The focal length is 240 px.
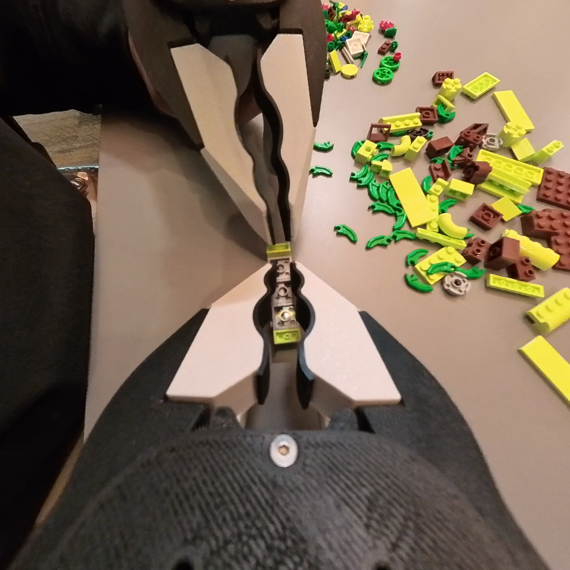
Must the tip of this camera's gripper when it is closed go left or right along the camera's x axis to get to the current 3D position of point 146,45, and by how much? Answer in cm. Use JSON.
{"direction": "left", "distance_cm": 6.1}

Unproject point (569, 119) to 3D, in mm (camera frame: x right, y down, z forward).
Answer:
(249, -145, 209)

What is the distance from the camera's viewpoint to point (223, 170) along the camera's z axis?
0.13 m

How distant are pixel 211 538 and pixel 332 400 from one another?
0.04m

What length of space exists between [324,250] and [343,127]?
12.4 cm

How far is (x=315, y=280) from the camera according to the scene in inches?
4.43

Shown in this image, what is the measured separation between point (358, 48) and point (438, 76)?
0.08 meters

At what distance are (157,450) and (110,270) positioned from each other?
0.16 metres

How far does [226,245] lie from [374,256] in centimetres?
10.7

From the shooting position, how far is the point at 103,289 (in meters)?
0.17

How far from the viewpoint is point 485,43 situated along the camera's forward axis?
0.25m

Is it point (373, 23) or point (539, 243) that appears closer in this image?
point (539, 243)

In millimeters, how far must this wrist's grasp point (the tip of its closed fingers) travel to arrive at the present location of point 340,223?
59

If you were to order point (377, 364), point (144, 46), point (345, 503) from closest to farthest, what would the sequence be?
point (345, 503), point (377, 364), point (144, 46)

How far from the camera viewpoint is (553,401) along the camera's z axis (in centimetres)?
13.7

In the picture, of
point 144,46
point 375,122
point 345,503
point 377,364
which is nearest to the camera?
point 345,503

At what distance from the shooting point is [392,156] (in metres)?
0.20

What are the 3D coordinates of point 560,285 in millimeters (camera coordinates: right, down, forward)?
(184, 0, 160)

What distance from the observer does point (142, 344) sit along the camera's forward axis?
0.15 metres

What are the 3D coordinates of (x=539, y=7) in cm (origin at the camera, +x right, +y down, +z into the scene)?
(28.1, -30.6, 26.4)

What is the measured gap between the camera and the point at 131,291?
16.5 centimetres

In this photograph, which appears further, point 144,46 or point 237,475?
point 144,46

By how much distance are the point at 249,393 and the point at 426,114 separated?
267mm

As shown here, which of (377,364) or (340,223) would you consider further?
(340,223)

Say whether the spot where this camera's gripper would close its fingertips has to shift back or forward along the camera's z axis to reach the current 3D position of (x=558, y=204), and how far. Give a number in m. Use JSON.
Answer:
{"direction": "forward", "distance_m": 0.026}

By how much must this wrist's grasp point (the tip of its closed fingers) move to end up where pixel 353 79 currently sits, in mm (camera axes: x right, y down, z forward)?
(66, -186, 80)

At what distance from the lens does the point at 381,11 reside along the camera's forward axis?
269 millimetres
